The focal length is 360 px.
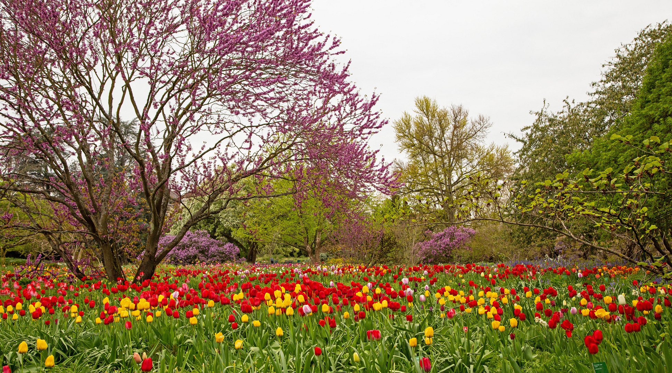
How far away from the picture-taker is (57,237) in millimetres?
7188

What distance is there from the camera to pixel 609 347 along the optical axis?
7.47 feet

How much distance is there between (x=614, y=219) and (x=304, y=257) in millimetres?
27065

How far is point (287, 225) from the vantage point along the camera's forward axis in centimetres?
1546

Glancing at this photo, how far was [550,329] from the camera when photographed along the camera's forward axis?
268cm

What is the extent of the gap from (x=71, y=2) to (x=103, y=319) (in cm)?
464

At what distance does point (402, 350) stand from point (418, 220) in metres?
2.98

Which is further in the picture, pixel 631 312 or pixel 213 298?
pixel 213 298

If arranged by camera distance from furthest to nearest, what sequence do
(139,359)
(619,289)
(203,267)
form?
(203,267) → (619,289) → (139,359)

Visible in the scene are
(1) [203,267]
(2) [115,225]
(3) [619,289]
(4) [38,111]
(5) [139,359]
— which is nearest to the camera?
(5) [139,359]

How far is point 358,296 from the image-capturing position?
3.15 metres

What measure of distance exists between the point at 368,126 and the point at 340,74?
1.00 meters

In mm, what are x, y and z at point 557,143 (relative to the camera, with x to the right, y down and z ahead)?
(8505, -1665, 13828)

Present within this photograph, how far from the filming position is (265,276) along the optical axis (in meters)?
5.59

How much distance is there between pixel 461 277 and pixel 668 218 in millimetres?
4207

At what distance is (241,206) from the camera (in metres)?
20.0

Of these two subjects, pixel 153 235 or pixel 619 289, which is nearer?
pixel 619 289

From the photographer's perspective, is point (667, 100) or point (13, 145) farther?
point (667, 100)

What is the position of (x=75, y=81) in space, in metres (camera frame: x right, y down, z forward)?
(-4.22, -1.70, 5.82)

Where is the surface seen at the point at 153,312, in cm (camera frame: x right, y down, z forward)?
(-177, 122, 349)

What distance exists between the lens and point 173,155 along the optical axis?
17.5 ft

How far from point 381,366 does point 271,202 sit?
554 inches

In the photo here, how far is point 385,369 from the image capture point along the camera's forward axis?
210cm
